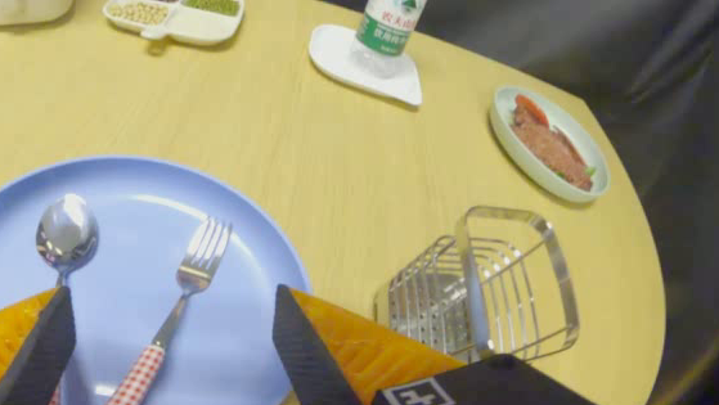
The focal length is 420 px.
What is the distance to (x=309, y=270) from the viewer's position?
0.29m

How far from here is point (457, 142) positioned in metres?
0.45

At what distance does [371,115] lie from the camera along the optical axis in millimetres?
425

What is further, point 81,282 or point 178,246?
point 178,246

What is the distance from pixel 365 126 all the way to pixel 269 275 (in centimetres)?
21.4

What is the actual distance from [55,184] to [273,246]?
149mm

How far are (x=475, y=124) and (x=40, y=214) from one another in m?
0.46

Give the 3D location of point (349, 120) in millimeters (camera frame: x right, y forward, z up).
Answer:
(-8, 406, 90)

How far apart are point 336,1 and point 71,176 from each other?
23.03 inches

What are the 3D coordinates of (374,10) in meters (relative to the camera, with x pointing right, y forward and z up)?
(0.032, 0.422, 0.233)

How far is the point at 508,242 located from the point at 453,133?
152 mm

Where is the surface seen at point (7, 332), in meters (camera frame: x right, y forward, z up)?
(-0.093, 0.085, -0.050)

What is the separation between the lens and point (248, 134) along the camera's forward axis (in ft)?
1.13

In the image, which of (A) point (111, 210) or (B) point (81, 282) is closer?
(B) point (81, 282)

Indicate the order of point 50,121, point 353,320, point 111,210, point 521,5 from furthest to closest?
point 521,5
point 50,121
point 111,210
point 353,320

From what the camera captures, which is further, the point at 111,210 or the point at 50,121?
the point at 50,121

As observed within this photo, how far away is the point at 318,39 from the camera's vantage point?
0.48 metres

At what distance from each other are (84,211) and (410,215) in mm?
255

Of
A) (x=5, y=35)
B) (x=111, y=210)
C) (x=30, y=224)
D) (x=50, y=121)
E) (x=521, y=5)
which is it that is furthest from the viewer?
(x=521, y=5)

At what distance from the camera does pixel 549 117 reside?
55.8cm

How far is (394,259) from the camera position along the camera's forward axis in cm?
32.8

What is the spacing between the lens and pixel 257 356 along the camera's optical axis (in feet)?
0.74

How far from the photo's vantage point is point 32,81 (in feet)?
0.91
